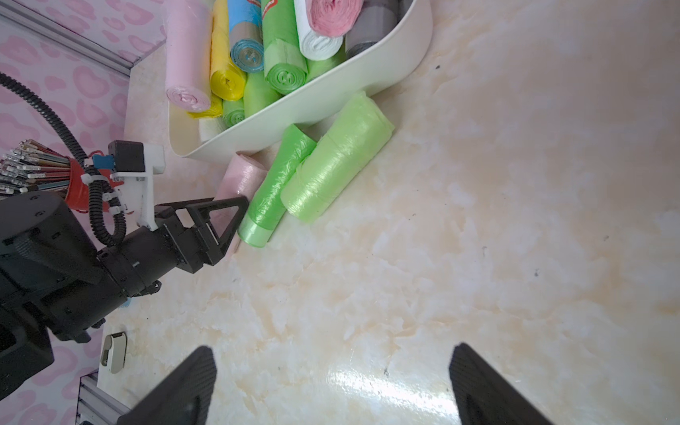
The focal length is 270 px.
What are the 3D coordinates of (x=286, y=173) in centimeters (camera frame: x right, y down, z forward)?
(-6.3, -4.2, 31.0)

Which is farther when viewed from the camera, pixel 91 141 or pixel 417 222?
pixel 91 141

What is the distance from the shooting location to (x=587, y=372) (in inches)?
7.95

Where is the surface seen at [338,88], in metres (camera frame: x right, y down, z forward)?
(-0.003, -0.113, 0.260)

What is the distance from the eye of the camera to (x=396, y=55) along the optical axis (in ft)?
0.792

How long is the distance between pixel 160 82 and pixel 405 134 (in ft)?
1.898

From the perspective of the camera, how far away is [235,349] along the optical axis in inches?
14.72

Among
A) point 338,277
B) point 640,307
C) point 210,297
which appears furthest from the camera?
point 210,297

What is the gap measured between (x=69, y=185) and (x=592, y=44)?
2.395 ft

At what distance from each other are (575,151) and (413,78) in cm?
15.3

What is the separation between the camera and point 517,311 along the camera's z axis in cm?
22.5

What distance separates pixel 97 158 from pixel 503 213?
1.175 ft

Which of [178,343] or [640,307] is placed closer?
[640,307]

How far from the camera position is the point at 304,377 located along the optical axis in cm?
31.5

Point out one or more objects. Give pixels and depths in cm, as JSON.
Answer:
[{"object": "light green roll", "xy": [333, 167], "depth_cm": 27.3}]

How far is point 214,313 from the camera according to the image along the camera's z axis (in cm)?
40.3

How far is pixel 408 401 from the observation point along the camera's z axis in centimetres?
25.7

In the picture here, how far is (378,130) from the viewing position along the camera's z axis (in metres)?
0.265
